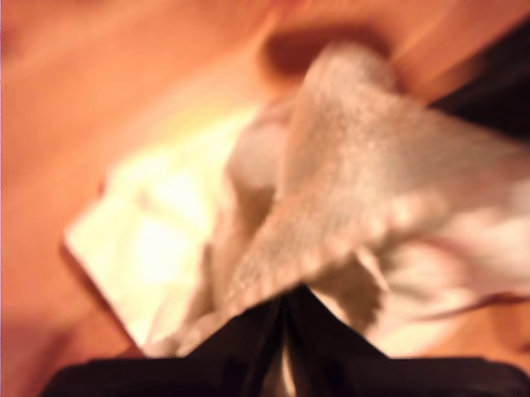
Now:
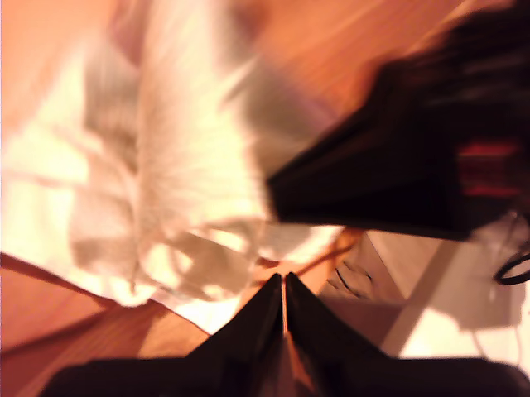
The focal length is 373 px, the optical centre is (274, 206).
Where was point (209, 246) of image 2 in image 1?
hidden
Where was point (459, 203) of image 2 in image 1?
out of view
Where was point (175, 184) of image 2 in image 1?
hidden
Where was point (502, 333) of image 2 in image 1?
out of view
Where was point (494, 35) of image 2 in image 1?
moved
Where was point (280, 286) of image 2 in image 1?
on the gripper
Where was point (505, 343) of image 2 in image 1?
out of view
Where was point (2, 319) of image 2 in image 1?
out of view
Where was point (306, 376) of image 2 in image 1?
on the gripper
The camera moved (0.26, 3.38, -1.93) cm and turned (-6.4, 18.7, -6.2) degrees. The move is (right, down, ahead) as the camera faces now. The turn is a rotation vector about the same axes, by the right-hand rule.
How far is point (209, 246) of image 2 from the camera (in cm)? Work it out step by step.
Same point in image 1: hidden, so can't triangulate
Estimated depth ≈ 19.3 cm
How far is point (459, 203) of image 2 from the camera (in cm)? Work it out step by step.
Same point in image 1: out of view, so can't triangulate
Estimated depth ≈ 13.8 cm
